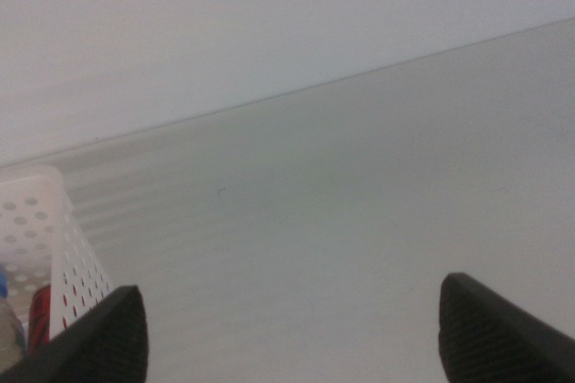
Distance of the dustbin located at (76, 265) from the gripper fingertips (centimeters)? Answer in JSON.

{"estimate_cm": 24.7}

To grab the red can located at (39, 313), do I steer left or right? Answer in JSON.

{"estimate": "left"}

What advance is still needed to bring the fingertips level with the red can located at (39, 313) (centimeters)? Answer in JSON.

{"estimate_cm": 19.9}

